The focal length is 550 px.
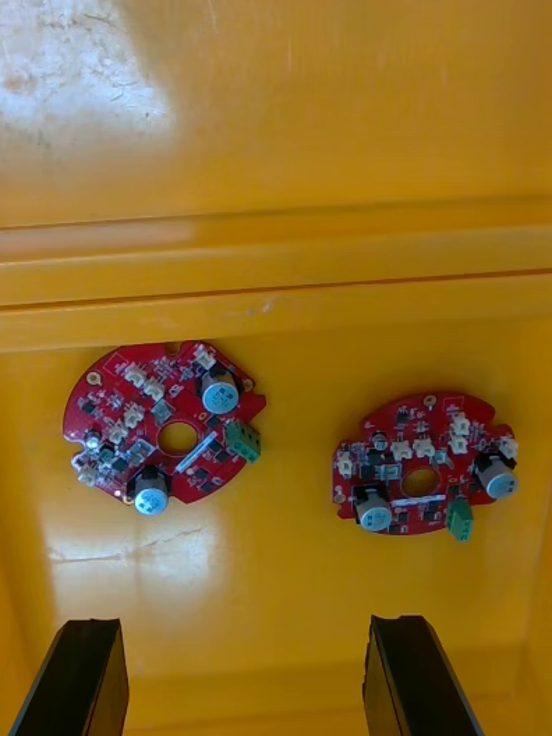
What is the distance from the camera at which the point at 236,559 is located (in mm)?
300

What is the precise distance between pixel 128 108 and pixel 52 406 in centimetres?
13.7

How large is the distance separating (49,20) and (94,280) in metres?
0.111

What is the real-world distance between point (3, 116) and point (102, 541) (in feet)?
0.682

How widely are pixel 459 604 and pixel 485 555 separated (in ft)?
0.122

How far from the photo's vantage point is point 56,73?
0.697 ft

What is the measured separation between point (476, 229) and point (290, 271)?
6.3 cm

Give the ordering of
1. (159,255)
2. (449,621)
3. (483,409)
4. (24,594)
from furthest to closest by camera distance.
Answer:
(449,621) > (24,594) > (483,409) > (159,255)

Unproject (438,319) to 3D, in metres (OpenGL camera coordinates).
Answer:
(0.057, 0.017, -0.194)

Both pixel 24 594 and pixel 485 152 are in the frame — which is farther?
pixel 24 594

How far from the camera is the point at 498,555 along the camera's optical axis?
31.6 cm

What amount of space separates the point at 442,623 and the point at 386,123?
0.281m

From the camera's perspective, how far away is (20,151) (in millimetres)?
221

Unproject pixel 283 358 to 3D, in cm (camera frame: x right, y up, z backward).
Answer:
(0.3, 0.4, -26.1)

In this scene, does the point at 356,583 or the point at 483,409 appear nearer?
the point at 483,409

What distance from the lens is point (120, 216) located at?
0.764ft

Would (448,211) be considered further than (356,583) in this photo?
No

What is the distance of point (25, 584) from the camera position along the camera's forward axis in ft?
0.961

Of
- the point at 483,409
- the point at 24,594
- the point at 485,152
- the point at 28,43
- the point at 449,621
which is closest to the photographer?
the point at 28,43

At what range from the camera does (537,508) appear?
306 mm

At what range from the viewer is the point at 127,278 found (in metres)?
0.180

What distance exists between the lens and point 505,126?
237 millimetres

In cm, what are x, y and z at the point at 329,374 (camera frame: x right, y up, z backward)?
(2.6, -0.3, -26.6)
